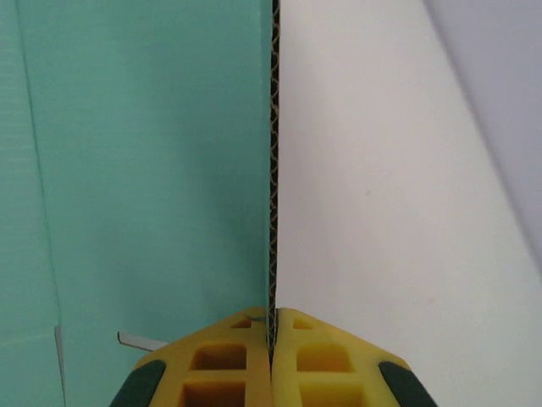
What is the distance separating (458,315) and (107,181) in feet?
1.180

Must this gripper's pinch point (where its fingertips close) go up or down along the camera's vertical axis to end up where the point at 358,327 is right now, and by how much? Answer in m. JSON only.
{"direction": "down", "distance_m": 0.067}

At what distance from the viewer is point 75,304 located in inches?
6.68

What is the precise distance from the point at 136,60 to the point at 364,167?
0.723 ft

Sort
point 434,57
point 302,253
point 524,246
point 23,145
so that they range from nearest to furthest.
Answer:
point 23,145
point 302,253
point 434,57
point 524,246

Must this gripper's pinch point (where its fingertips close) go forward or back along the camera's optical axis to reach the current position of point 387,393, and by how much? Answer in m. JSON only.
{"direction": "back", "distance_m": 0.039}

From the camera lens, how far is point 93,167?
0.525 feet

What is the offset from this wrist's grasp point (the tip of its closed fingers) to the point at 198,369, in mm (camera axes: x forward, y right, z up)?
(-27, -16, 2)

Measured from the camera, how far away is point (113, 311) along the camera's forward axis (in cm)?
16.5

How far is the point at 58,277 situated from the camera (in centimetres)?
17.0

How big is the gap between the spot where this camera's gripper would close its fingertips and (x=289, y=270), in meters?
0.153

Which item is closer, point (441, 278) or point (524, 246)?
point (441, 278)

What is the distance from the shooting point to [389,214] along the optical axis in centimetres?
31.6

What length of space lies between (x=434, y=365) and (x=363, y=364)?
31.3cm

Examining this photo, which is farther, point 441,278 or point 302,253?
point 441,278

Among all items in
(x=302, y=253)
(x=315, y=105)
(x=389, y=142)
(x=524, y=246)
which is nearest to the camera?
(x=302, y=253)

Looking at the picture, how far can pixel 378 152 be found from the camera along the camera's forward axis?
32.4 cm

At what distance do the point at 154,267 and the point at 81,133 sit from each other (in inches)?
2.91

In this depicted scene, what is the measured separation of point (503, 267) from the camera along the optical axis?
414mm

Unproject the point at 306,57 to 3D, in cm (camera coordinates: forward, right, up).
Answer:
(29.3, 3.0, 12.9)

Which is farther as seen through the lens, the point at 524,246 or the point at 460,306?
the point at 524,246

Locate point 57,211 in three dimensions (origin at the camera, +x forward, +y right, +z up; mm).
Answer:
(167, -110, -4)

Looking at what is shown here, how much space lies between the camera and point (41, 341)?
0.544ft

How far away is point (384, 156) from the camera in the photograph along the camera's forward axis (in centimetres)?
32.7

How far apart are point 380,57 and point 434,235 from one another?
0.198 metres

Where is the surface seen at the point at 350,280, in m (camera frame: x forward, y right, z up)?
(0.276, 0.064, -0.064)

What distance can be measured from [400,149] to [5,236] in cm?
32.8
